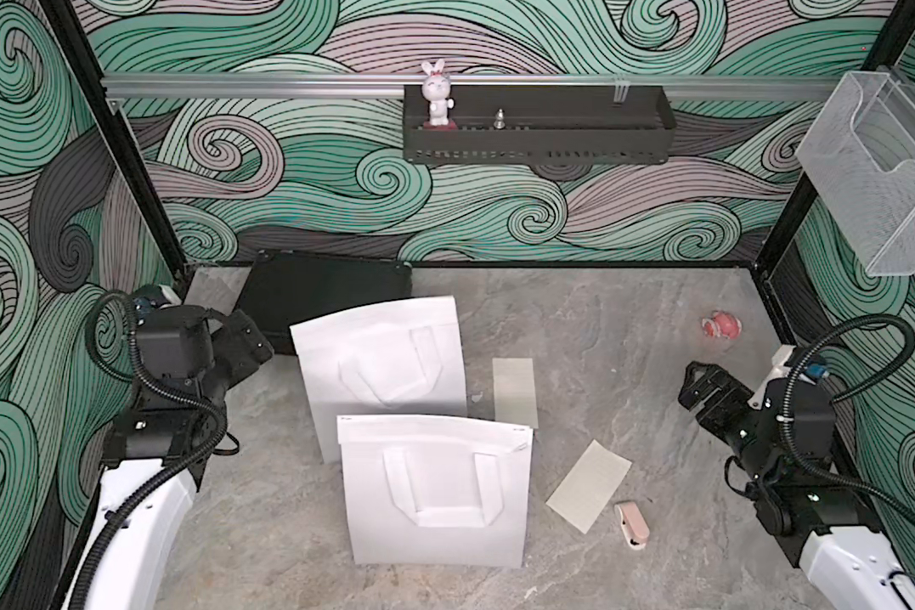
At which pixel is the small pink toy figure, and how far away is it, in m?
(720, 324), 1.107 m
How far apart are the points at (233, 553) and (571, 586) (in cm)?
47.5
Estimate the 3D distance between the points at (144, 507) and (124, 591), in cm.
6.5
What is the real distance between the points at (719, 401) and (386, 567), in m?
0.494
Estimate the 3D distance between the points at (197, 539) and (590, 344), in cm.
71.2
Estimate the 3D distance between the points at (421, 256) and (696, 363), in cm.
62.5
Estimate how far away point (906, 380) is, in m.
0.911
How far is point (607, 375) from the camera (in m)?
1.067
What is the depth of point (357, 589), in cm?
83.9
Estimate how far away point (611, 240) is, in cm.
123.5
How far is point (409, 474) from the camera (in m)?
0.752
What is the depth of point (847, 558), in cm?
52.8
